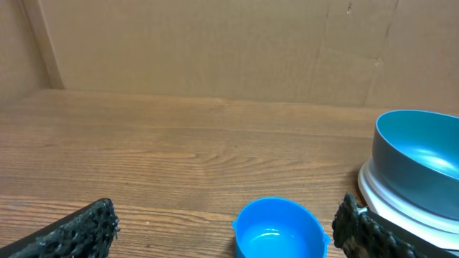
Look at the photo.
<question>After flipping this image so top swaps with bottom, is the round blue bowl @ (417,133) on the right or left?</question>
<answer>Right.</answer>
<question>Mirror this picture across its vertical midline: is the white scale @ (437,229) now right or left of centre?</question>
<answer>Left.</answer>
<question>Would a gripper starting at the left edge of the image have more or less risk of hitting the white scale @ (437,229) than one at the right edge?</question>
<answer>Less.</answer>
